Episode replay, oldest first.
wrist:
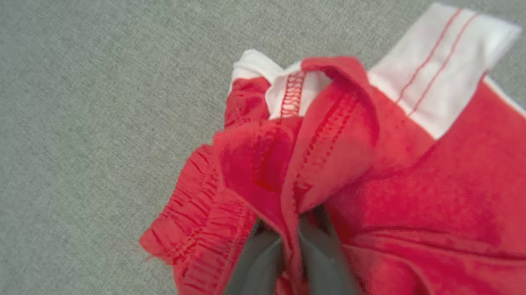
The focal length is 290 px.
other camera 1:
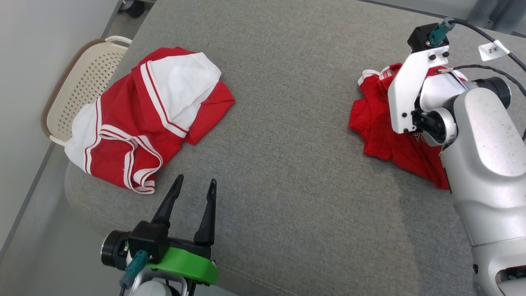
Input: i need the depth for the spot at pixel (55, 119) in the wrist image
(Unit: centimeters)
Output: Approximately 17.8 cm.
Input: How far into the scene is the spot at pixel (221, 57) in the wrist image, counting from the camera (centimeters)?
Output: Approximately 16.9 cm.
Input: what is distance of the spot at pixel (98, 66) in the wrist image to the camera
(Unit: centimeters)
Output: Approximately 17.9 cm.
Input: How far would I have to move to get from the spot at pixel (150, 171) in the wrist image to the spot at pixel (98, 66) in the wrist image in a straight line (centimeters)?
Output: Approximately 7.2 cm.
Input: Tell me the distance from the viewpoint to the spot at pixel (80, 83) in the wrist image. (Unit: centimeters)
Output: Approximately 17.9 cm.
